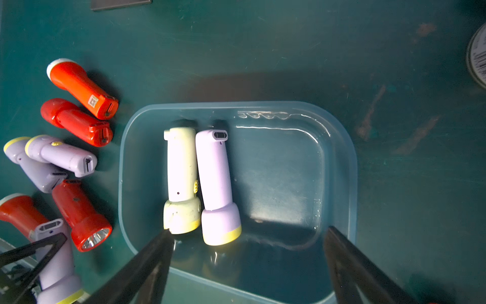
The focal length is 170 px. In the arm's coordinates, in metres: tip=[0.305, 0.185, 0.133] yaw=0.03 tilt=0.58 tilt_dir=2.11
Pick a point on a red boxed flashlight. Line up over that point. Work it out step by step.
Red boxed flashlight: pixel (66, 74)
Going straight down, the gripper lands at: (273, 192)
Offset right in the image ~ -0.317 m
Offset up in the image ~ 0.159 m
Image right, in the arm's axes = (cos(yaw), sin(yaw)) = (cos(0.03), sin(0.03)) = (1.000, 0.030)
Image up, in the arm's axes = (-sin(yaw), cos(yaw)) = (-0.030, 1.000)
Move = offset right * image right + offset up * image up = -0.317 * (1.000, 0.030) + 0.159 * (-0.030, 1.000) = (-0.322, 0.149) m
Target = tip + move = (0.305, 0.185) + (-0.322, 0.149) = (-0.017, 0.334) m
Distance to move = sqrt((-0.322)**2 + 0.149**2) = 0.355 m
Already lined up (within 0.02 m)? 0.355 >= 0.02, so no
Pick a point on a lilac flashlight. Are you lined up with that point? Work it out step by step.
Lilac flashlight: pixel (220, 216)
Going straight down, the gripper lands at: (273, 192)
Offset right in the image ~ -0.054 m
Offset up in the image ~ -0.019 m
Image right, in the arm's axes = (cos(yaw), sin(yaw)) = (cos(0.03), sin(0.03)) = (1.000, 0.030)
Image up, in the arm's axes = (-sin(yaw), cos(yaw)) = (-0.030, 1.000)
Move = offset right * image right + offset up * image up = -0.054 * (1.000, 0.030) + (-0.019) * (-0.030, 1.000) = (-0.053, -0.021) m
Target = tip + move = (0.305, 0.185) + (-0.053, -0.021) = (0.252, 0.164) m
Distance to move = sqrt((-0.053)**2 + (-0.021)**2) = 0.057 m
Lined up (within 0.02 m)? 0.057 >= 0.02, so no
